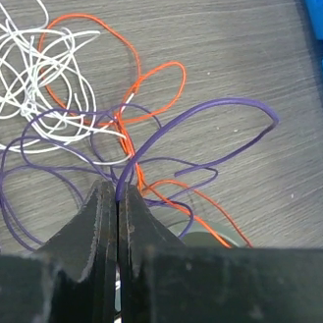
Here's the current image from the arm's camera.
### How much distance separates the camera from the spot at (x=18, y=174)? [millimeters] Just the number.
287

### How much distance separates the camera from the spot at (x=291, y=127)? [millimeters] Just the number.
432

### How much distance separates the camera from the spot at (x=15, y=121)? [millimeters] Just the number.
292

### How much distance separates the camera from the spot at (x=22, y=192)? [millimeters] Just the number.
285

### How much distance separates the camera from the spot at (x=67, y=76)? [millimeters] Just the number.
322

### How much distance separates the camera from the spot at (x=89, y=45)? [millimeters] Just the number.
337

